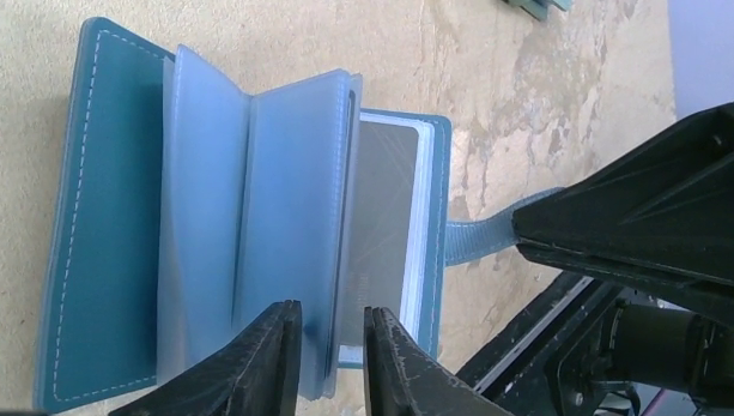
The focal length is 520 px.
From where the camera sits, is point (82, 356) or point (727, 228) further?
point (727, 228)

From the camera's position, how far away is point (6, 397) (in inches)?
5.80

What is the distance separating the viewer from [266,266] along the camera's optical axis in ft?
0.524

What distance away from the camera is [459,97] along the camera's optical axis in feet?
0.977

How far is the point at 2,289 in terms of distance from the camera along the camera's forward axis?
0.482ft

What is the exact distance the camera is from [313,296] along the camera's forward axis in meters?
0.148

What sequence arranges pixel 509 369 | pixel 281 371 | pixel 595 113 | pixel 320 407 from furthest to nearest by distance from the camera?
pixel 595 113 > pixel 509 369 > pixel 320 407 > pixel 281 371

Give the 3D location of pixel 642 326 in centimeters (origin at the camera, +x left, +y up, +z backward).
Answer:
(-21.5, -9.3, -40.3)

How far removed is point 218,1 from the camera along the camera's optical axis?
19.5 cm

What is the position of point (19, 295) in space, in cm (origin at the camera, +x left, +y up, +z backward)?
(10.4, -2.6, -15.0)

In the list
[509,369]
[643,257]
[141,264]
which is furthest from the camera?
[509,369]

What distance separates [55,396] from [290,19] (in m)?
0.162

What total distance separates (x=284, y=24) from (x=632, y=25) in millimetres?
391

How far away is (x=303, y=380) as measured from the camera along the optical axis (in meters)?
0.146

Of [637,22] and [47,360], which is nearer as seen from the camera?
[47,360]

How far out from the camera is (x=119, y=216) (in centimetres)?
13.9

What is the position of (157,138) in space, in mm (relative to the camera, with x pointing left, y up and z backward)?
(60, 20, -148)

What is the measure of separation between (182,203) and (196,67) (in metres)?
0.037

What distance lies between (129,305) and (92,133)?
48 millimetres

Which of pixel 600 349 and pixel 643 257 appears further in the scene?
pixel 600 349

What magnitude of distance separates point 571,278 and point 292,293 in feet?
1.029

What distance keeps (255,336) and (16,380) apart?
9.3cm

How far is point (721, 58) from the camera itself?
0.556 meters
